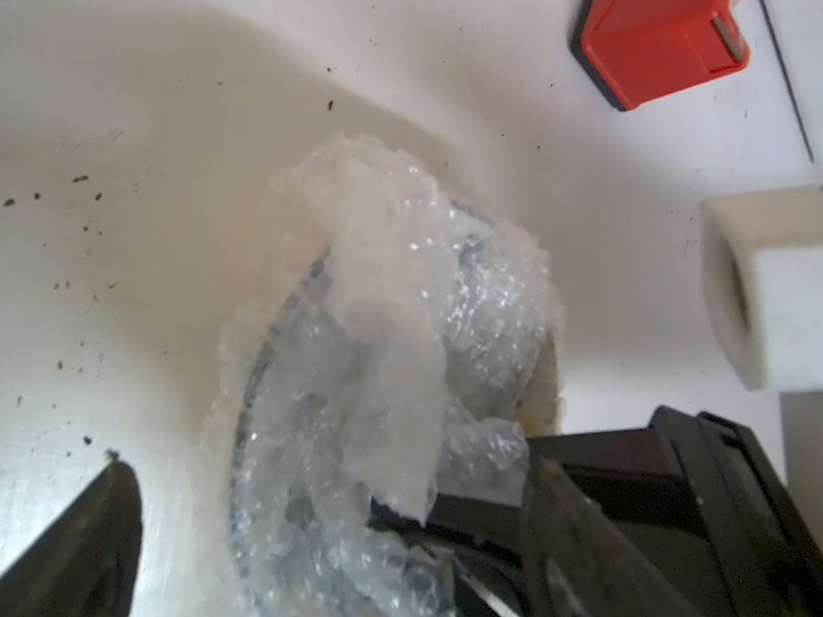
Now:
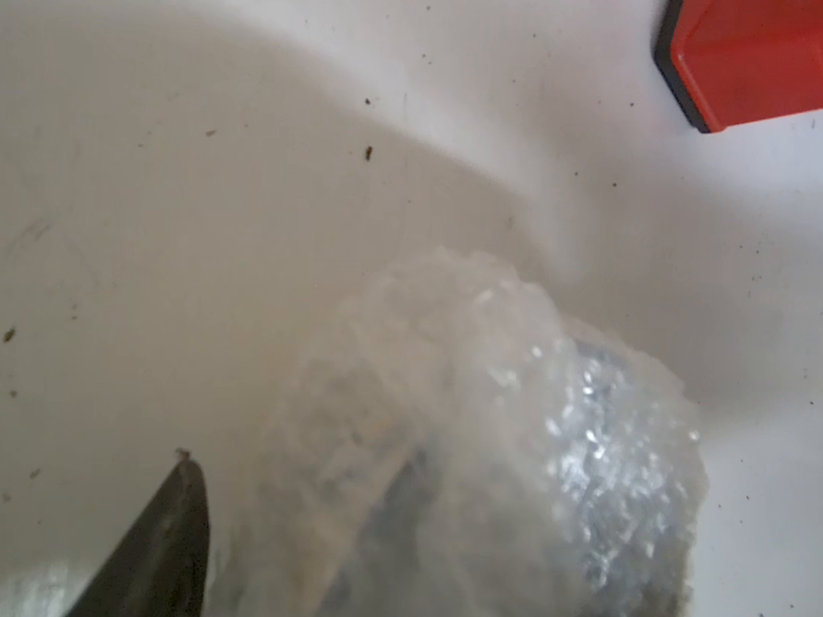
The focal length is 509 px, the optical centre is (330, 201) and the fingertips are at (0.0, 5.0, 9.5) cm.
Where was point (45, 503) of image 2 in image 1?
[119, 307]
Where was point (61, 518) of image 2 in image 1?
[127, 320]
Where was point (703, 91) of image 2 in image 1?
[611, 74]
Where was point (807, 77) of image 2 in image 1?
[684, 57]
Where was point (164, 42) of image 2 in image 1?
[190, 24]
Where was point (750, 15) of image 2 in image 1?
[636, 11]
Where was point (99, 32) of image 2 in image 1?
[151, 16]
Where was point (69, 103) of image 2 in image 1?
[133, 59]
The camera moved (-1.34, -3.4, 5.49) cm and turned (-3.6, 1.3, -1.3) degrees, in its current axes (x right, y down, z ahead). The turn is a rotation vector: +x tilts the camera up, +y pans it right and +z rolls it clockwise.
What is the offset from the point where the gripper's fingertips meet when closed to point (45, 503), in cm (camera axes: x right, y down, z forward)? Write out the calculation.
Same point in image 1: (119, 307)
Lens distortion: small
Without the rotation = (119, 307) rotated by (3.6, -1.3, 1.3) degrees = (106, 270)
Disparity in y = 270 - 503 = -233 px
Pixels from centre = 270 - 201 = 69 px
Depth = (focal length * move down - pixels from centre * move ahead) / disparity = (509 * (-3.4) - 69 * 5.49) / (-233) = (-1730.6 - 378.81) / (-233) = -2109.41 / (-233) = 9.1 cm
Right of the camera ~ -5.1 cm
Down from the camera ~ 5.1 cm
Offset = (right, down, depth) - fingertips = (-5.1, 5.1, 9.1) - (0.0, 5.0, 9.5) = (-5.1, 0.1, -0.4) cm
Would closing now pinch that exact spot? no
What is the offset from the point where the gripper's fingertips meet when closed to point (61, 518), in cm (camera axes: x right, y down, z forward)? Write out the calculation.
Same point in image 1: (127, 320)
Lens distortion: small
Without the rotation = (127, 320) rotated by (3.6, -1.3, 1.3) degrees = (114, 283)
Disparity in y = 283 - 518 = -235 px
Pixels from centre = 283 - 201 = 82 px
Depth = (focal length * move down - pixels from centre * move ahead) / disparity = (509 * (-3.4) - 82 * 5.49) / (-235) = (-1730.6 - 450.18) / (-235) = -2180.78 / (-235) = 9.3 cm
Right of the camera ~ -4.9 cm
Down from the camera ~ 5.4 cm
Offset = (right, down, depth) - fingertips = (-4.9, 5.4, 9.3) - (0.0, 5.0, 9.5) = (-4.9, 0.4, -0.2) cm
Would closing now pinch that exact spot? maybe
